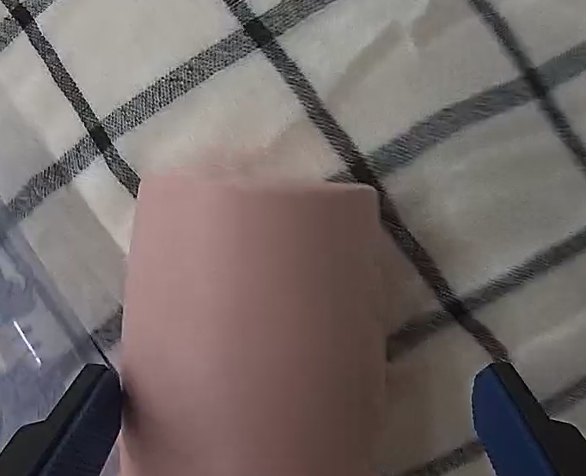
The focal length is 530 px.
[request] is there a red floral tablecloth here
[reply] No
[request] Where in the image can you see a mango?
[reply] This photo doesn't show any mango.
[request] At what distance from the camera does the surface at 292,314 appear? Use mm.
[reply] Approximately 108 millimetres
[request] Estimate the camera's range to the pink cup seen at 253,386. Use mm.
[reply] Approximately 106 millimetres
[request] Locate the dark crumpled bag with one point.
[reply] The camera can't see the dark crumpled bag from here.
